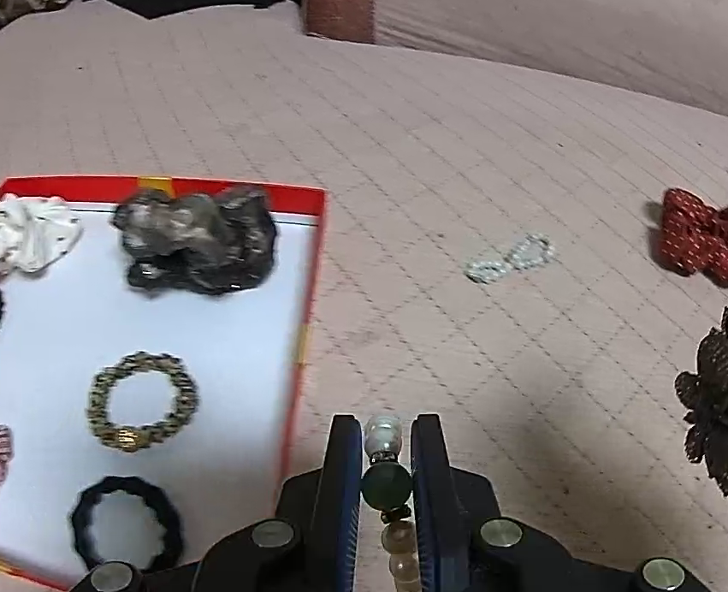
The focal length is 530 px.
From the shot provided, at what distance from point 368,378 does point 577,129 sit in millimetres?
347

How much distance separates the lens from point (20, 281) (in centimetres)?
30.8

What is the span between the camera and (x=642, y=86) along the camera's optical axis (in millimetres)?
574

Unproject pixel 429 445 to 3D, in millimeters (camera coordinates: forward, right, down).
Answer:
(104, 13, 30)

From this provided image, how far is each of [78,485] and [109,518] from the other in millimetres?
27

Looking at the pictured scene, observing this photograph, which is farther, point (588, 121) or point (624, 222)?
point (588, 121)

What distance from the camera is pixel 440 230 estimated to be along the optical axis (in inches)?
14.42

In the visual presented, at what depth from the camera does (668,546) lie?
8.61 inches

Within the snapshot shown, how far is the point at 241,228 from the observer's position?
30.2 centimetres

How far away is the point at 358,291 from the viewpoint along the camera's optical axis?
0.327 metres

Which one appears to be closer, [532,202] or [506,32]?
[532,202]

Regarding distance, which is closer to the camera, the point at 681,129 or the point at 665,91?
the point at 681,129

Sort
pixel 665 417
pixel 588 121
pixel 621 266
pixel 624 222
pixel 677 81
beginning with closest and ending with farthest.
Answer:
pixel 665 417
pixel 621 266
pixel 624 222
pixel 588 121
pixel 677 81

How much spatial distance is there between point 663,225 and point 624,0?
0.351m

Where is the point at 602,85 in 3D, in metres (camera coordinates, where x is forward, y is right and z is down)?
(0.562, 0.290, -0.258)

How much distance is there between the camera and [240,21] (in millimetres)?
596

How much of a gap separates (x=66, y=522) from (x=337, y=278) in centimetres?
21.6

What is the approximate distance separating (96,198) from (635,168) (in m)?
0.463

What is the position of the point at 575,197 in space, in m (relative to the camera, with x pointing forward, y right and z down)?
(0.402, 0.172, -0.081)

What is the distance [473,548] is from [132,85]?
1.851ft

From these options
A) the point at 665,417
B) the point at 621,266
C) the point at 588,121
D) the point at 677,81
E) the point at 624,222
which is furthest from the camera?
the point at 677,81

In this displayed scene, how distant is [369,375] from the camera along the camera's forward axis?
0.287 meters

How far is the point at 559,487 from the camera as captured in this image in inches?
9.64
